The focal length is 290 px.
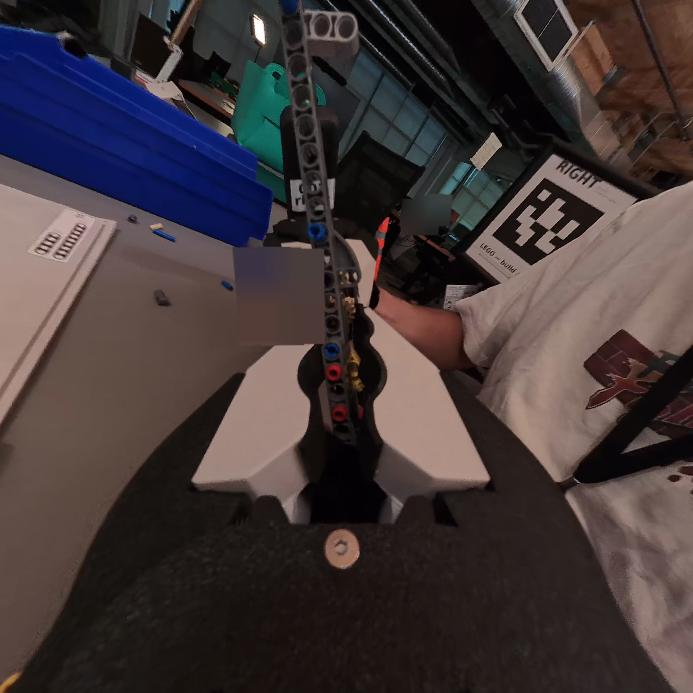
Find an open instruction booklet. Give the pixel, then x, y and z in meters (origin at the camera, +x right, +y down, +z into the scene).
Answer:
[37,285], at (-0.225, -0.044, 0.211)

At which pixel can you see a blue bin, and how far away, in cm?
[112,131], 31.6 cm

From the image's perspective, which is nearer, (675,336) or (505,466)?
(505,466)

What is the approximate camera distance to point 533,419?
1.050 feet

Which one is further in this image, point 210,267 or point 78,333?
point 210,267

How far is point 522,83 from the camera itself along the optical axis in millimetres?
4110

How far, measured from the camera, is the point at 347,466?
0.430 ft

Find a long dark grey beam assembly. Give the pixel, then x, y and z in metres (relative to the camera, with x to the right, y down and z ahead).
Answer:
[313, 180], at (-0.011, -0.056, 0.098)

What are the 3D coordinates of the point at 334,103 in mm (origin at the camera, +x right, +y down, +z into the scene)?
(-204, -4104, 4908)

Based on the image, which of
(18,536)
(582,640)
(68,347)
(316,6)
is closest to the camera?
(582,640)

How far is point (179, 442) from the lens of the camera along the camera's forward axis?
0.072 metres

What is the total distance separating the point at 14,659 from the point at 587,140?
549.3 cm

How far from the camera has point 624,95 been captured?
3.530m

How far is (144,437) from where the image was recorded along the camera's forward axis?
0.178 metres

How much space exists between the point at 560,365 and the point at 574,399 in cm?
3.9

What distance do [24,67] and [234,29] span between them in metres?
6.886

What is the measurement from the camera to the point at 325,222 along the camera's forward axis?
10.0cm

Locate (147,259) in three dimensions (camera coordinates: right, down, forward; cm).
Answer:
(-21.1, -9.2, 30.7)

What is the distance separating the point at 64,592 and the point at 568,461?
1.226 feet

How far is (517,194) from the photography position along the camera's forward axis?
0.692 metres
